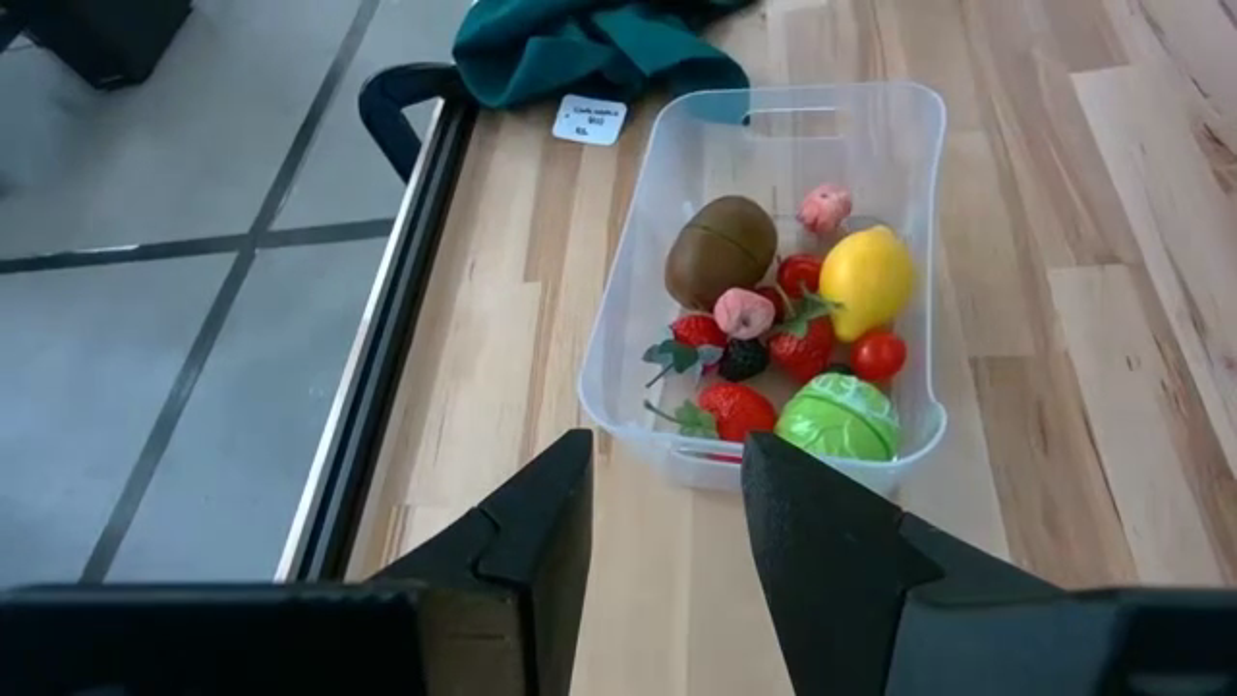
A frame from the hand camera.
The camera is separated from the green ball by 24.3 cm.
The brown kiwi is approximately 6.3 cm in width.
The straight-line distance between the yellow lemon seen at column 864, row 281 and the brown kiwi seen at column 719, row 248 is 7.0 cm.
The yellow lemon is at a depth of 28.8 cm.
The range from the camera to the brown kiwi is 31.3 cm.
